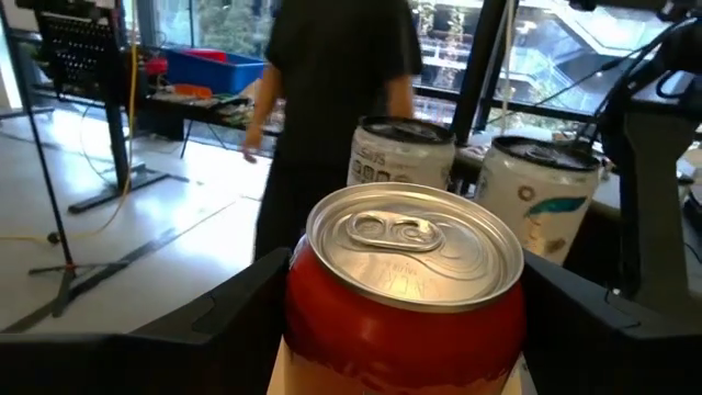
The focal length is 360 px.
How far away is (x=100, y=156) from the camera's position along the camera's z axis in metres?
2.833

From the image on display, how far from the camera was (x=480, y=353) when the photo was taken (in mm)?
73

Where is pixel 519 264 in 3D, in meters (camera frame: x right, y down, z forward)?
(0.038, 0.015, 0.081)

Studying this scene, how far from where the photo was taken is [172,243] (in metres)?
2.015

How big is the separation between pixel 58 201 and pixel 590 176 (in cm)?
285.8

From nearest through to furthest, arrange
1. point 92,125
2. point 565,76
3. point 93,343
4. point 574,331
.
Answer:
point 93,343 < point 574,331 < point 565,76 < point 92,125

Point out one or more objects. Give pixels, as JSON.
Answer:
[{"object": "person", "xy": [341, 99]}]

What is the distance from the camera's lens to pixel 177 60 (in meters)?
1.955

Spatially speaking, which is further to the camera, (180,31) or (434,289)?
(180,31)

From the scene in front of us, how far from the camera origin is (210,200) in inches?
99.48

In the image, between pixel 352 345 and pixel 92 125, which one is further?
pixel 92 125

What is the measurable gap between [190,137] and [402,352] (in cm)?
393.8

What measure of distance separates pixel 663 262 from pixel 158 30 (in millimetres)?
3711

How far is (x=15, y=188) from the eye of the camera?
232.9 centimetres

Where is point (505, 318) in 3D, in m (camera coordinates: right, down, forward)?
(0.033, 0.026, 0.077)

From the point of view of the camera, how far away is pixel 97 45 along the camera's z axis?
5.447 feet

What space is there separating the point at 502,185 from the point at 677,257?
0.285 metres

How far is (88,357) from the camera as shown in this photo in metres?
0.036
